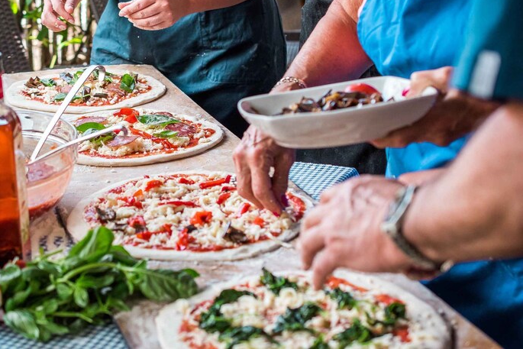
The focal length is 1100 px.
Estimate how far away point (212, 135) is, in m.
1.83
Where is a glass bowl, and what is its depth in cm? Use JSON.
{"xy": [37, 173], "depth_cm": 143.2}
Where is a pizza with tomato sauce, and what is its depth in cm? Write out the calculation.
Pixel: (302, 316)
Edge pixels: (158, 316), (440, 316)
Size in pixels = 440 - 158 = 282 px
True size ≈ 30.5 cm
Distance = focal length · true size / size in pixels = 1100 · 30.5 / 282 = 119.0 cm
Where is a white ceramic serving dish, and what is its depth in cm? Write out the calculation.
Pixel: (339, 117)
Edge pixels: (249, 122), (432, 105)
Size in pixels = √((432 - 249)² + (122 - 105)²) = 184 px
True size ≈ 19.2 cm
Distance = focal length · true size / size in pixels = 1100 · 19.2 / 184 = 114.8 cm
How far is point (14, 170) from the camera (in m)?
1.25
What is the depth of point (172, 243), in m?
1.37
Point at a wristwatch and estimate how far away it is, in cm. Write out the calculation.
Pixel: (398, 234)
Edge pixels: (392, 201), (427, 270)
Size in pixels = √((427 - 392)² + (270 - 201)²) = 77 px
True size ≈ 7.1 cm
Distance = focal length · true size / size in pixels = 1100 · 7.1 / 77 = 101.4 cm
